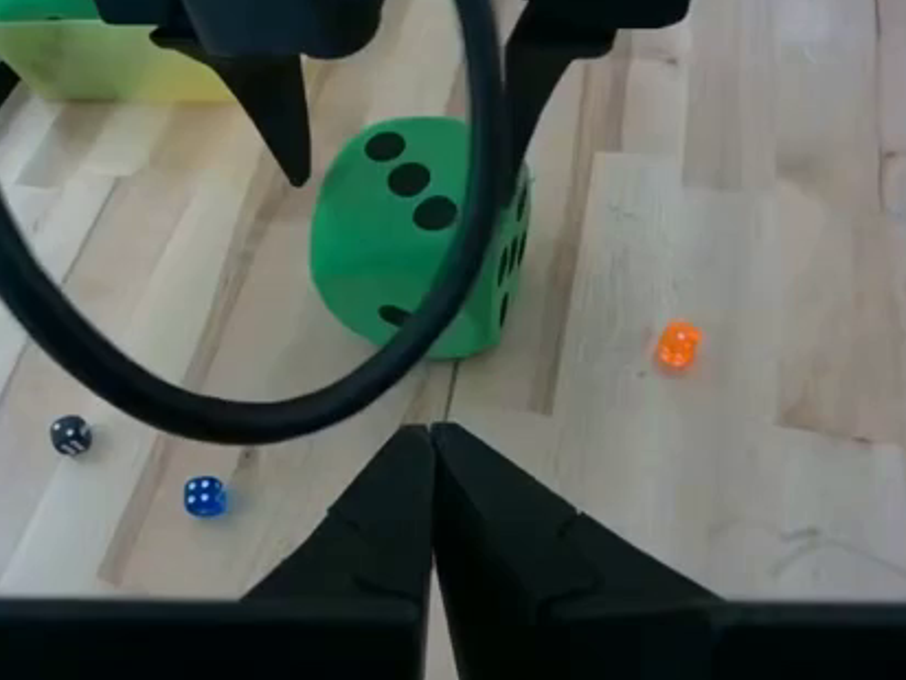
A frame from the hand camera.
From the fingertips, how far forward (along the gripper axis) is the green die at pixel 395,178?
19.1 cm
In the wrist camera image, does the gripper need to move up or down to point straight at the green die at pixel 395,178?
up
